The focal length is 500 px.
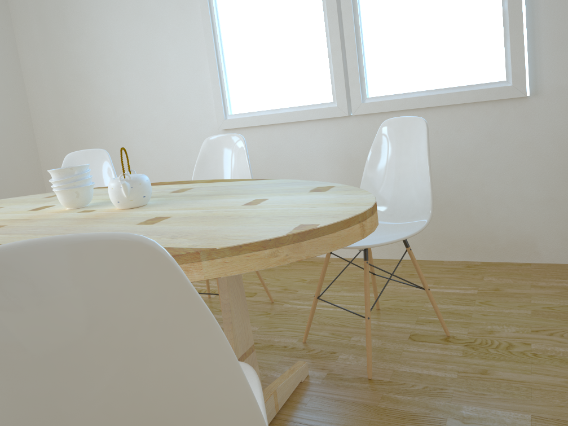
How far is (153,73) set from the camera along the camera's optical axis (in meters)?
3.52

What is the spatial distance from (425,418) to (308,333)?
74cm

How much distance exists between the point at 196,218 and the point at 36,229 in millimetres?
545

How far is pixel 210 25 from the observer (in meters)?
3.18

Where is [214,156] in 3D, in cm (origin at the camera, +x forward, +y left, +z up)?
(265, 37, 30)

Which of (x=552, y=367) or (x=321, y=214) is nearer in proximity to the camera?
(x=321, y=214)

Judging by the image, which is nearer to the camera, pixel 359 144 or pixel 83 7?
pixel 359 144

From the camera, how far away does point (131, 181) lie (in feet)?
5.55

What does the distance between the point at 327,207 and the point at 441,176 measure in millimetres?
1685

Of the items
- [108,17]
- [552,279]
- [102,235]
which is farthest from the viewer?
[108,17]

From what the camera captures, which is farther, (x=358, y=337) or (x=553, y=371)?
(x=358, y=337)

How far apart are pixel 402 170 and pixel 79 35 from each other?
288cm

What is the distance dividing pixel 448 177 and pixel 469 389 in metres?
1.39

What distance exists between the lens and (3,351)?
2.00ft

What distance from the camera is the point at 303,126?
3.12 metres

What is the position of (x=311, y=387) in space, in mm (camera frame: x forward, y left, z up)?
(1846, -98, -628)

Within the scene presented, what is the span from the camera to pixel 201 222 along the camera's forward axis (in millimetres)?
1363

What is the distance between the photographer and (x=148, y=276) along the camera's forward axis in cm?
59

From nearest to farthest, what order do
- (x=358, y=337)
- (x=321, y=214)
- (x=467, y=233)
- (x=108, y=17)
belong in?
(x=321, y=214) → (x=358, y=337) → (x=467, y=233) → (x=108, y=17)

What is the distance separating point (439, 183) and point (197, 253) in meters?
2.08

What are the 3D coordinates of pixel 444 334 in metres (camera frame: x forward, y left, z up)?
(2.10, -0.66, -0.50)

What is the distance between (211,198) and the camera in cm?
172

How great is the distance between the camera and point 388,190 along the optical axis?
85.2 inches
